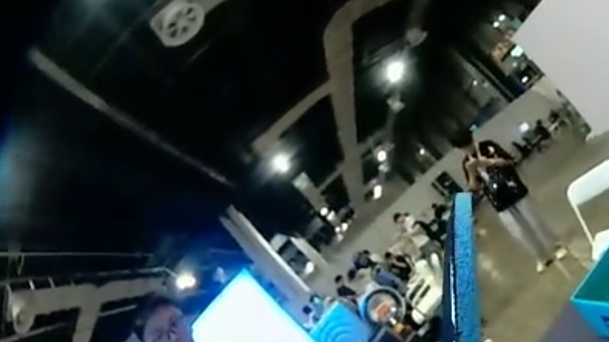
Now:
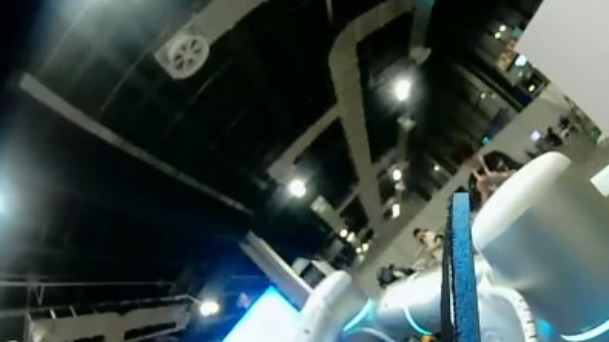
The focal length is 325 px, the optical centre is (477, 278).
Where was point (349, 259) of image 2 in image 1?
[327, 238]
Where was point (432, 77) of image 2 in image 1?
[425, 61]
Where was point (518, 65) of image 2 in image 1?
[514, 55]
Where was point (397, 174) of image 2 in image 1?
[381, 155]
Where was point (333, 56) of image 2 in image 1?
[329, 32]
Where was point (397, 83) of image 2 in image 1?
[390, 64]
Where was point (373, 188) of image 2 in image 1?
[357, 168]
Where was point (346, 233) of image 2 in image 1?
[326, 211]
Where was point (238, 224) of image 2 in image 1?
[219, 197]
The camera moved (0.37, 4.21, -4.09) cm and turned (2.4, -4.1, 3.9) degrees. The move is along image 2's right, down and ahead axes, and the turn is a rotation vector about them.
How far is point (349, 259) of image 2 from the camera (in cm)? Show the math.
Same point in image 1: (327, 238)
Lens distortion: too large to triangulate
Depth by eye ≈ 708.9 cm
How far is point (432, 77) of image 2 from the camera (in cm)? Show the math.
Same point in image 1: (425, 61)
Lens distortion: too large to triangulate
Depth by eye ≈ 667.1 cm
